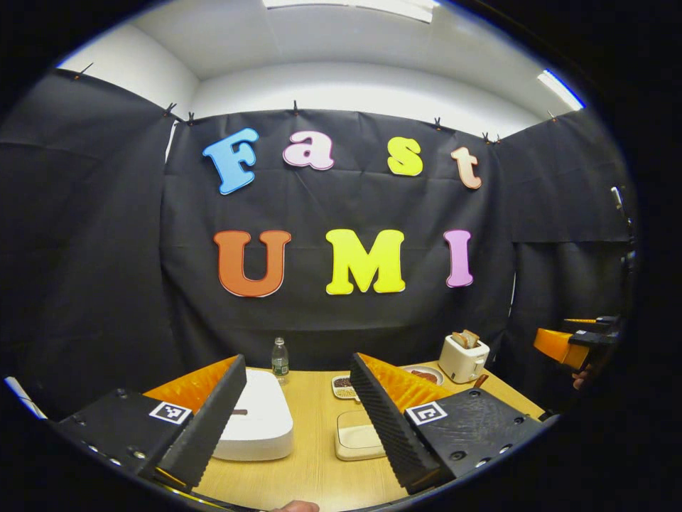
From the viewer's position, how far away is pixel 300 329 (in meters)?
0.831

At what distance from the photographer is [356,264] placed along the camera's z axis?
88.6cm

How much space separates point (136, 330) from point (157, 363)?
19.1 cm

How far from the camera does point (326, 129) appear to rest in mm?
889

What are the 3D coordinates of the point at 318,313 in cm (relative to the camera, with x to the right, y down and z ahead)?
(-8.3, 25.5, 85.0)

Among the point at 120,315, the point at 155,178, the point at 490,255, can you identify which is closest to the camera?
the point at 120,315

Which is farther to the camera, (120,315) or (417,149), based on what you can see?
(417,149)

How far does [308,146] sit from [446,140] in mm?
688

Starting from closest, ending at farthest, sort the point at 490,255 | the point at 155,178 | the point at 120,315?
the point at 120,315 < the point at 155,178 < the point at 490,255

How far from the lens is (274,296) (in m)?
0.825

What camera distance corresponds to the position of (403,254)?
91.3cm

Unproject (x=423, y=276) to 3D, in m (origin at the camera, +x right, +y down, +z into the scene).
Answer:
(0.350, 0.097, 0.909)

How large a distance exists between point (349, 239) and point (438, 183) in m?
0.506

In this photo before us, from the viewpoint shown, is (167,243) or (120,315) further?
(167,243)

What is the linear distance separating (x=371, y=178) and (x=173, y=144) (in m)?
0.967

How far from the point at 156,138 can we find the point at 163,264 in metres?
0.723

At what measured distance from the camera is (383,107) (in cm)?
91.6

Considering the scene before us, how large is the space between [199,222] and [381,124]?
96.4cm

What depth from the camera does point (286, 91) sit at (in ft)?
2.878

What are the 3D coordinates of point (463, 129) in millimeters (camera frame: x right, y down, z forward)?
(726, -792, 953)

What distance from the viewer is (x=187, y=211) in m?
0.779

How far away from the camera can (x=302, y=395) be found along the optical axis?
0.596 metres

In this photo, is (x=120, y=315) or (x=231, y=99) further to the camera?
(x=231, y=99)
